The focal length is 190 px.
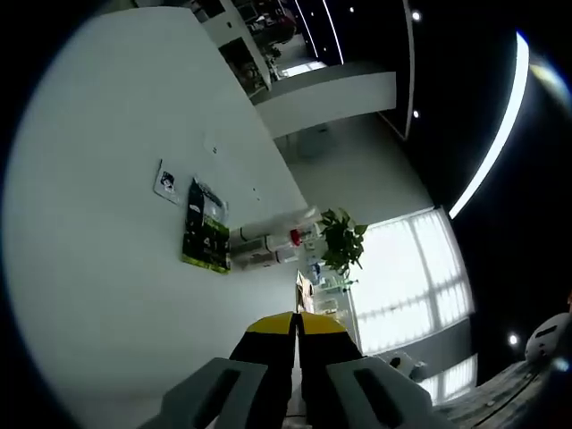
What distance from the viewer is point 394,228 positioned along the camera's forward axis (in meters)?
2.370

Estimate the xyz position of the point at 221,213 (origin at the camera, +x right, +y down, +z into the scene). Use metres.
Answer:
(-0.145, -0.027, 0.354)

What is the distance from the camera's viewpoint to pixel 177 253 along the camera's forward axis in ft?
0.734

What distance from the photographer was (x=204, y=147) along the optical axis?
13.52 inches

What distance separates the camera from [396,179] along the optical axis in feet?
8.341

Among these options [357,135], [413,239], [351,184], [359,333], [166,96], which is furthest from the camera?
[357,135]

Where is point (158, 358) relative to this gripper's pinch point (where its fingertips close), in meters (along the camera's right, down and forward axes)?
(-0.150, 0.098, 0.006)

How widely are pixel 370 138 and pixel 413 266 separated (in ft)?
7.509

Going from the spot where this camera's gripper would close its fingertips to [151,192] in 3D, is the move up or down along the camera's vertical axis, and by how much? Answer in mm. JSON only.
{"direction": "up", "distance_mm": 96}

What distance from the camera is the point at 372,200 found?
8.319 ft

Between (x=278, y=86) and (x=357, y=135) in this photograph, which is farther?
(x=357, y=135)

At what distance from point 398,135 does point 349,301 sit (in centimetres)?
296.8

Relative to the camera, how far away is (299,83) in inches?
80.42

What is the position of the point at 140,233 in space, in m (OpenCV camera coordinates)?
(-0.183, 0.008, 0.170)

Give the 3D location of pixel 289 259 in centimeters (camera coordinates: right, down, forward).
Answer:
(-1.1, 6.6, 37.4)

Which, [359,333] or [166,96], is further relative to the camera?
[359,333]

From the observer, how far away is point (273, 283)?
20.32 inches

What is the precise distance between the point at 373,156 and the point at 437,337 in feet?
9.549

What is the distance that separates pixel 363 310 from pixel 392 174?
2036mm

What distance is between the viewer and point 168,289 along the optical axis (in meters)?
0.190

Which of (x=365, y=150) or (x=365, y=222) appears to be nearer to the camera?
(x=365, y=222)

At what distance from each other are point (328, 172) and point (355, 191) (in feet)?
1.826

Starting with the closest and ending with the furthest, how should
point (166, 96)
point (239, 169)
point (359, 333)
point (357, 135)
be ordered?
1. point (166, 96)
2. point (239, 169)
3. point (359, 333)
4. point (357, 135)

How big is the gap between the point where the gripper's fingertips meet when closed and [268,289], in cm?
37.4

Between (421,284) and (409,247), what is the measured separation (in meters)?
0.540

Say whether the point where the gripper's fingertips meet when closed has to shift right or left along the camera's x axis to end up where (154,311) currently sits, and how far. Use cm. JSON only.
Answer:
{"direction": "left", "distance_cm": 15.9}

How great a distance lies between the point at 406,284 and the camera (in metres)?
2.050
